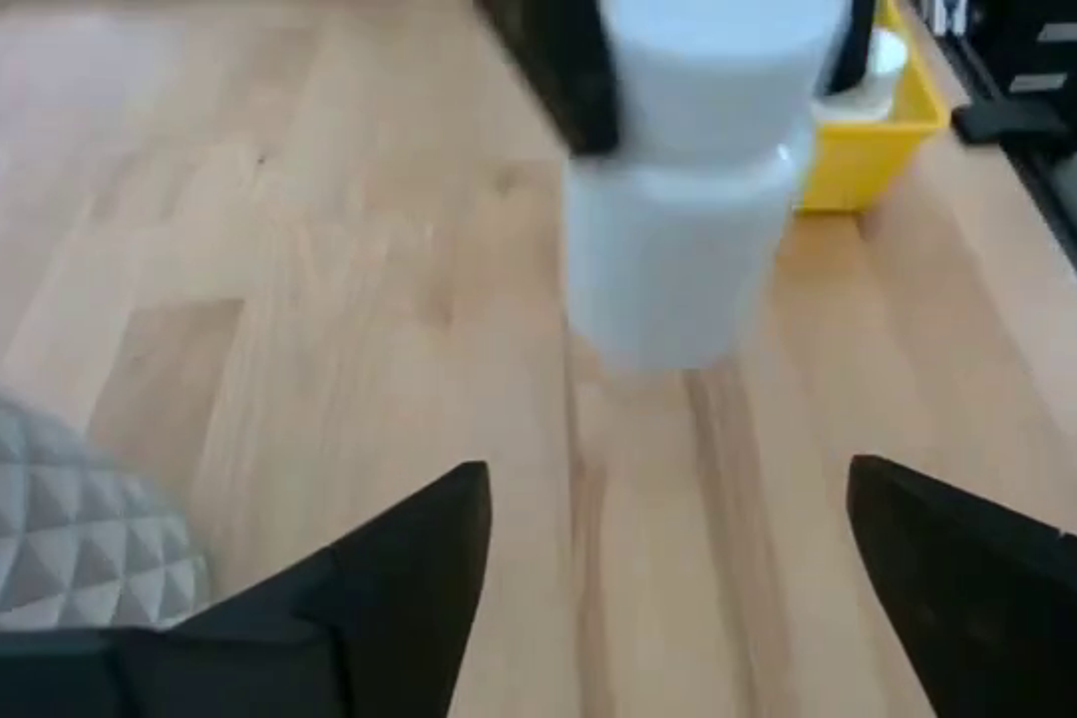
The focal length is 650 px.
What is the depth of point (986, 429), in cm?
24.6
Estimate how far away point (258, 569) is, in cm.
22.0
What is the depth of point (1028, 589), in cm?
6.7
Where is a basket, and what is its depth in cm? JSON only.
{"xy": [864, 148], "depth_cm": 27.1}
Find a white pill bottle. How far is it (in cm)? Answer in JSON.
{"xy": [683, 202], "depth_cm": 8.8}
